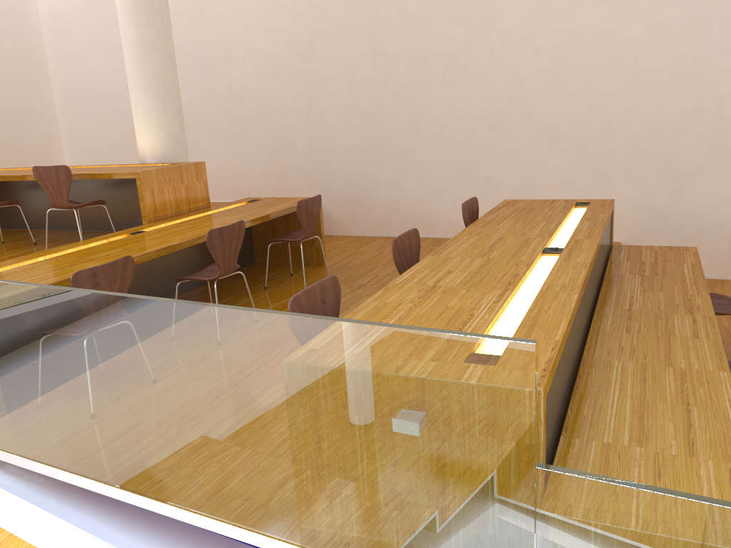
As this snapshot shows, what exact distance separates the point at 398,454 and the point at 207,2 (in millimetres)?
6456

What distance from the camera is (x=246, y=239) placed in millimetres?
5762

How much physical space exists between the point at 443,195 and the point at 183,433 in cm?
465

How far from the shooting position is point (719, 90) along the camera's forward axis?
5.18 meters

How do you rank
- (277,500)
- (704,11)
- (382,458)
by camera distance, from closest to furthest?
(382,458)
(277,500)
(704,11)

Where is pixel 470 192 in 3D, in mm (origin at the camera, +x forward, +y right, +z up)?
(6234, 1037, 805)

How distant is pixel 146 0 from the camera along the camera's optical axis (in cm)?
522

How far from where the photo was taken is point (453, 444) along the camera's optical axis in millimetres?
1622

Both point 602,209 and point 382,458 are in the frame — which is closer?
point 382,458

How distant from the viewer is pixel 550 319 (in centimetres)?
209

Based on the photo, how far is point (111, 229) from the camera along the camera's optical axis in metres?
5.84

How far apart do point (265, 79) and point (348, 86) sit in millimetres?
989

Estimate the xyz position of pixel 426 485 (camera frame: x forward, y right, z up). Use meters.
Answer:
(1.70, 0.16, -0.57)

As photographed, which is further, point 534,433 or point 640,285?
point 640,285

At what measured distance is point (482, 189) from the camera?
6.18 m

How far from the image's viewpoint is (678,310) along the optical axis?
303 cm

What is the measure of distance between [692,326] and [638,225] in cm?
312

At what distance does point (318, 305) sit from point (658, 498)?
134cm

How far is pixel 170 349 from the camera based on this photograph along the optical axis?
204 centimetres

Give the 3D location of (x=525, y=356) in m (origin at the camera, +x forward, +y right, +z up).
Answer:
(1.47, 0.37, -0.19)

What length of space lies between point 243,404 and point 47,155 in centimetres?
740

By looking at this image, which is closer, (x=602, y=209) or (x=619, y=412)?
(x=619, y=412)

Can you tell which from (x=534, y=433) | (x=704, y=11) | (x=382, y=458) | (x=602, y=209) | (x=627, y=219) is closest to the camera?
(x=534, y=433)
